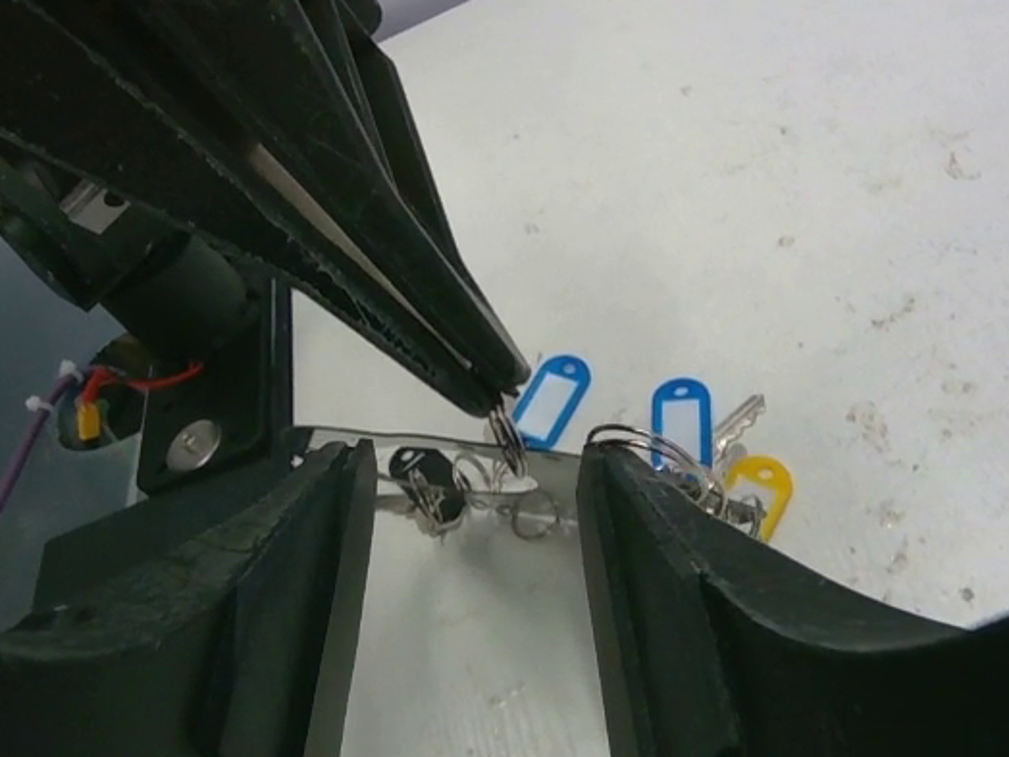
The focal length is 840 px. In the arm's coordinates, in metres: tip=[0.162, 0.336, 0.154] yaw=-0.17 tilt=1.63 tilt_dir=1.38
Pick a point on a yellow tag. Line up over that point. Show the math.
Yellow tag: pixel (755, 469)
Going straight down, the gripper lands at: (656, 737)
Error right in the image ~ 0.048 m
Error up in the image ~ 0.084 m
Image right, in the arm's axes = (cos(yaw), sin(yaw)) = (cos(-0.17), sin(-0.17)) = (0.986, -0.169)
Image up, in the arm's axes = (-sin(yaw), cos(yaw)) = (0.169, 0.986)
Move = error right * image right + error up * image up = 0.048 * (0.986, -0.169) + 0.084 * (0.169, 0.986) = (0.062, 0.075) m
New position = tip + move = (0.162, 0.336) + (0.062, 0.075) = (0.224, 0.411) m
Distance to move = sqrt(0.062**2 + 0.075**2) = 0.097 m
Lined up to begin with (within 0.02 m)? 0.097 >= 0.02, so no
